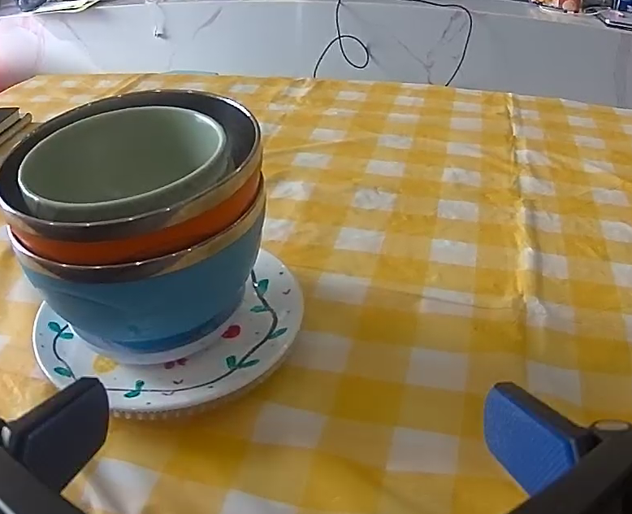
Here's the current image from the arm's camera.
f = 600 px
The distance between the lens and the spot at pixel [198, 327] is 10.8 inches.
The distance between the lens and the spot at pixel [318, 115] is 23.2 inches.
The 3D distance between the spot at pixel [313, 72] and the spot at pixel [318, 115] comes to 44.6 inches.
The photo places the spot at pixel [623, 106] at a depth of 59.8 inches.
The vector from the spot at pixel [198, 327] to the spot at pixel [94, 268] has a length of 2.4 inches.
In the real scene, the spot at pixel [623, 106] and the spot at pixel [316, 461] are separated by 63.4 inches, point to point.
The scene depth at the spot at pixel [316, 461] is 10.1 inches.
